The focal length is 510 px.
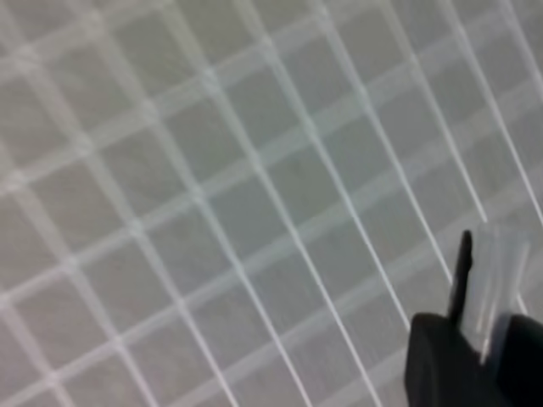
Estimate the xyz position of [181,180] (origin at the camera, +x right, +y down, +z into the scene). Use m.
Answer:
(-0.044, -0.021, 0.277)

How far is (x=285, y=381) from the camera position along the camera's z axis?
0.301 metres

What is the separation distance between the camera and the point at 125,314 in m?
0.273

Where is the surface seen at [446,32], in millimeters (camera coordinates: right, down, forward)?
(113, -114, 319)

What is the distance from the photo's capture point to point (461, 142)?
326 mm

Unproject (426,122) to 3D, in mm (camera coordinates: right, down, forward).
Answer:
(101, -59, 320)

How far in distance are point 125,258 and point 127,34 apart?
0.376 feet

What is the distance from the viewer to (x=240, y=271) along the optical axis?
0.951 feet

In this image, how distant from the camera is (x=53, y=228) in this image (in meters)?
0.260

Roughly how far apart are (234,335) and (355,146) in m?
0.131

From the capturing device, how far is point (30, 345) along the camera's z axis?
0.259 meters

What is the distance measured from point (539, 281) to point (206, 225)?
0.221 meters

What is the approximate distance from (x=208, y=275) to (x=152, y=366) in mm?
57

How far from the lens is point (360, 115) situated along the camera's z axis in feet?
1.006

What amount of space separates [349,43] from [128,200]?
0.508 ft

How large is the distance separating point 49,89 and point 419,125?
21.0cm

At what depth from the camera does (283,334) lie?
30.0cm

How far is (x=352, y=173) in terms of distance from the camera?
307 mm
